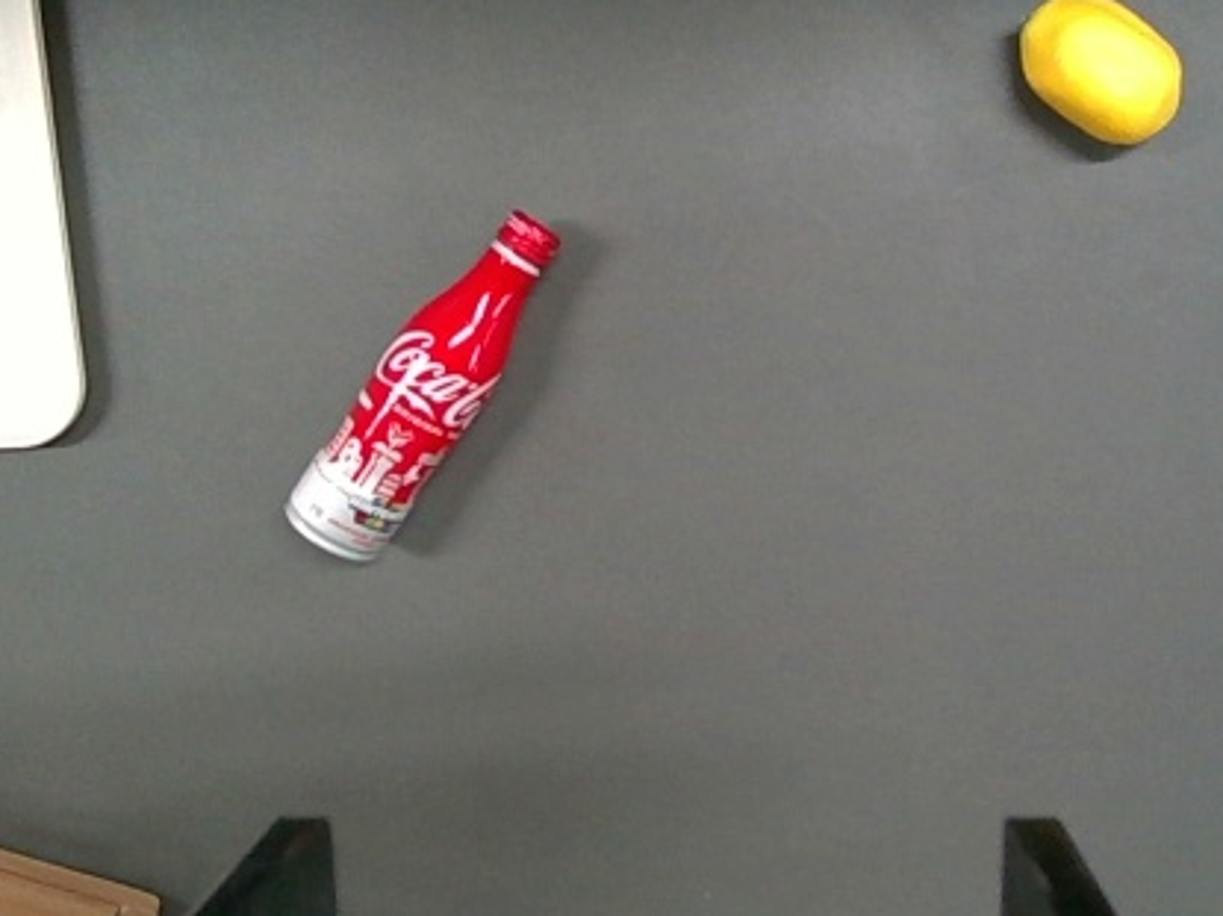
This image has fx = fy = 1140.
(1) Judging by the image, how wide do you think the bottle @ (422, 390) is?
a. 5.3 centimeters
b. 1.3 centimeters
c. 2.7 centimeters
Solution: a
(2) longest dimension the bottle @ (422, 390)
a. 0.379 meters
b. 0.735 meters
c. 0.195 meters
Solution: c
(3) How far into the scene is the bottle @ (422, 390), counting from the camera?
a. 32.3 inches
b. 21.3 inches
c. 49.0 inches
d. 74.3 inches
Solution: b
